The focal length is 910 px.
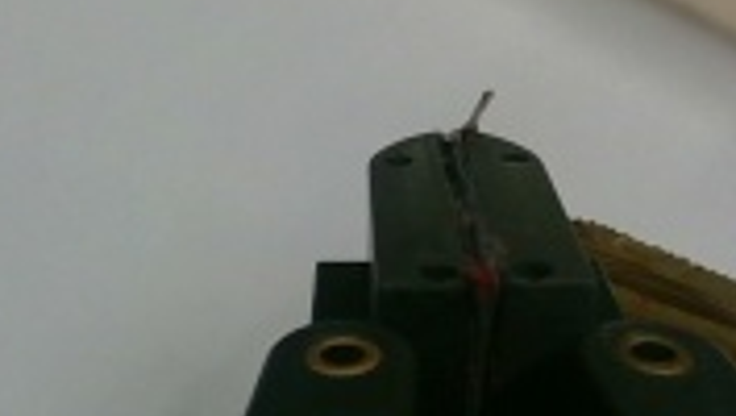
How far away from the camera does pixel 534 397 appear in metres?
0.08

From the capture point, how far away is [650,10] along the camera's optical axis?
0.33m

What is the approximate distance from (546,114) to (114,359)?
15.5 centimetres

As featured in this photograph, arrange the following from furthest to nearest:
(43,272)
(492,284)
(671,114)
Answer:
1. (671,114)
2. (43,272)
3. (492,284)

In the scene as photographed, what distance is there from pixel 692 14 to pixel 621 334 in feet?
0.92

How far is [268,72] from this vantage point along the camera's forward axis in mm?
298

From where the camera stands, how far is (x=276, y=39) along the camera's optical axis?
30.7cm

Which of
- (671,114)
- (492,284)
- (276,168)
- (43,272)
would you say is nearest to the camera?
(492,284)

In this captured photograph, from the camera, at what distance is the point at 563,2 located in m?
0.33

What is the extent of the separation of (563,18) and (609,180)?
7.3 cm

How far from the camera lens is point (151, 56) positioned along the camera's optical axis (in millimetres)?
299

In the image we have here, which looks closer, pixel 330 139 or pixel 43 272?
pixel 43 272

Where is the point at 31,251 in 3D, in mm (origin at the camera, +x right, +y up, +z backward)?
(-94, -12, -252)

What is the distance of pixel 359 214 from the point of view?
26.7cm

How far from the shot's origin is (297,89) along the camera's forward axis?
29.4cm

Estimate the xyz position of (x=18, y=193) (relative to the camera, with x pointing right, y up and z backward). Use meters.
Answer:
(-0.102, 0.004, -0.264)

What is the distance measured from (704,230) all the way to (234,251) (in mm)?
140

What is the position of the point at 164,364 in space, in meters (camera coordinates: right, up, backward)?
(-0.053, -0.040, -0.236)

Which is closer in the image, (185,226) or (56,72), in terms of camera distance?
(185,226)

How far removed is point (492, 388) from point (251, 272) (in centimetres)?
17.7

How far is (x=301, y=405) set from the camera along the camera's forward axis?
6.7 centimetres

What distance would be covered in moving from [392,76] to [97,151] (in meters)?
0.10

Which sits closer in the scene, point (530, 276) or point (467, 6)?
point (530, 276)
